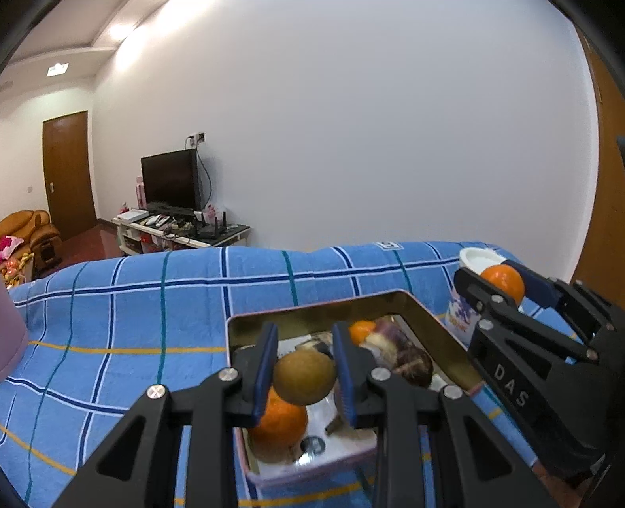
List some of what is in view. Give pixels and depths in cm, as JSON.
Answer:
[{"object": "orange", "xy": [278, 426], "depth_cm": 12.9}, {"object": "tin", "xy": [443, 347], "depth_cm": 20.6}]

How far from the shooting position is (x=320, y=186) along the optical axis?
1.268 metres

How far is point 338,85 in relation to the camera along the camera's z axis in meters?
1.011

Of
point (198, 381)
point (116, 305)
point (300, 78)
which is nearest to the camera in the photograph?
point (198, 381)

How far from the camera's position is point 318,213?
1331 mm

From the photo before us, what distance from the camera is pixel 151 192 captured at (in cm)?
171.9

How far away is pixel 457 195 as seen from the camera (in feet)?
3.199

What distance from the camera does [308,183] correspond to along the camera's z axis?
1287 millimetres

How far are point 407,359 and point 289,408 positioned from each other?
113mm

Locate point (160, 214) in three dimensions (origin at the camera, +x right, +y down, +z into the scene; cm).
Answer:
(-125.9, -34.9, 171.4)

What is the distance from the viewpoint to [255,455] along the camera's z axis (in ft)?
0.426

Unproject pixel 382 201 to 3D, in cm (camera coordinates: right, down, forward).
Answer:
(35.1, -26.4, 115.4)

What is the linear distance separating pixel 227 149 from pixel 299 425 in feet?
5.287

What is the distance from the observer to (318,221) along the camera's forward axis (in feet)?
4.421

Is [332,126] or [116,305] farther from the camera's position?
[332,126]

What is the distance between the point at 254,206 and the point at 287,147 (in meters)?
0.440

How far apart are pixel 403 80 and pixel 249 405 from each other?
1281 millimetres

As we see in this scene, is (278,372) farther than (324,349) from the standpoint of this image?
No
